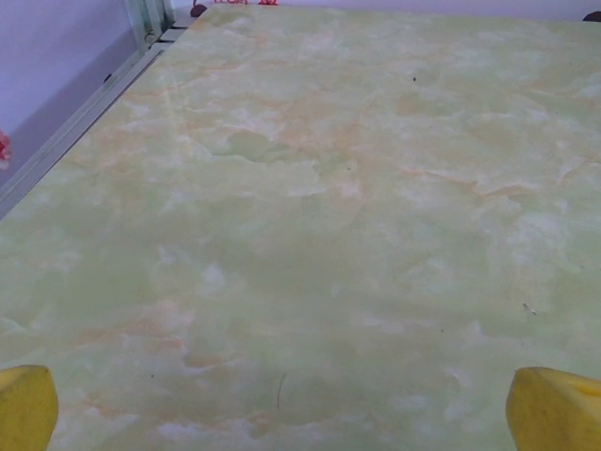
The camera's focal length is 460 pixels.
**Depth-wise, how much farther is the spot at pixel 35,200 than the spot at pixel 554,394?
A. 17.1 cm
B. 11.9 cm**
A

**Give me the range from the camera to the spot at pixel 27,316.
A. 20.0 cm
B. 13.1 cm**
A

**Checking: how far is the spot at pixel 256,350 from my camera right now?
A. 18.6 cm
B. 4.0 cm
C. 39.9 cm
D. 8.7 cm**
A

**What depth would a depth sensor at the camera report for the spot at pixel 480,446?
A. 23.7 cm
B. 15.9 cm
C. 10.7 cm
D. 35.3 cm**
B

**Quick one: depth of the spot at pixel 348,193?
A. 105.6 cm
B. 40.1 cm
C. 65.1 cm
D. 24.7 cm**
D

**Let me know the depth of the spot at pixel 26,276.
A. 21.5 cm
B. 36.9 cm**
A

